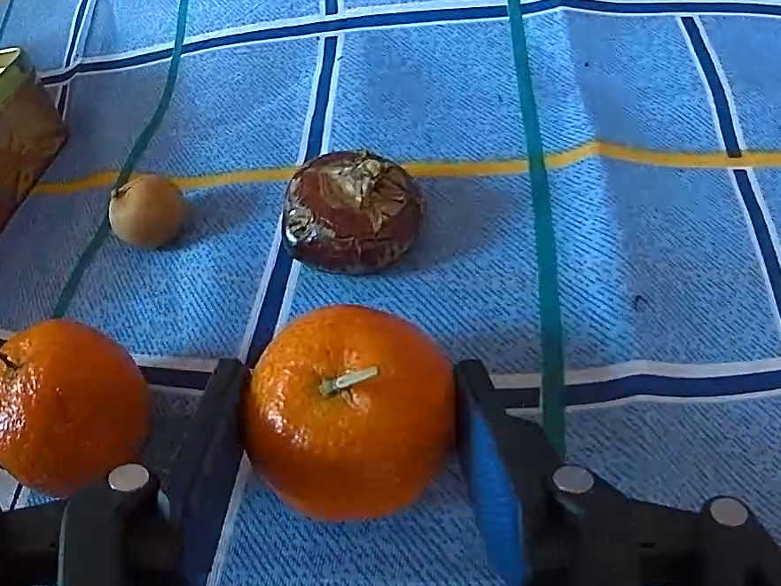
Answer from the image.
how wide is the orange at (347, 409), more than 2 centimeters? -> Yep
